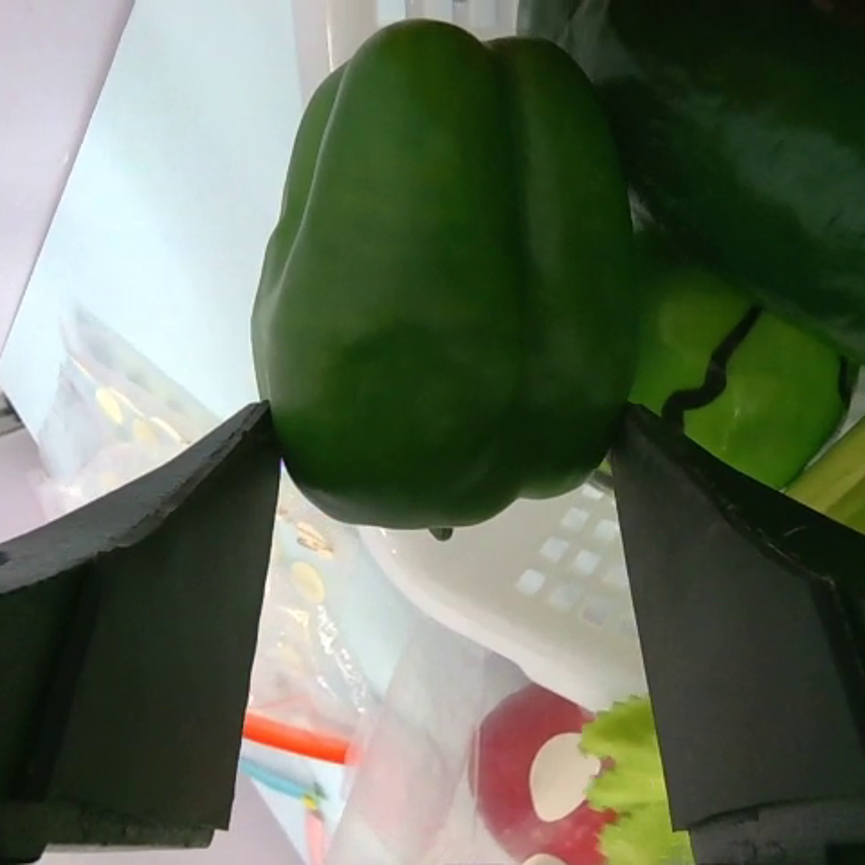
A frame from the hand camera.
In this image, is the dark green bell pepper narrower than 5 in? yep
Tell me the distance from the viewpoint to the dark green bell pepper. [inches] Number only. 4.1
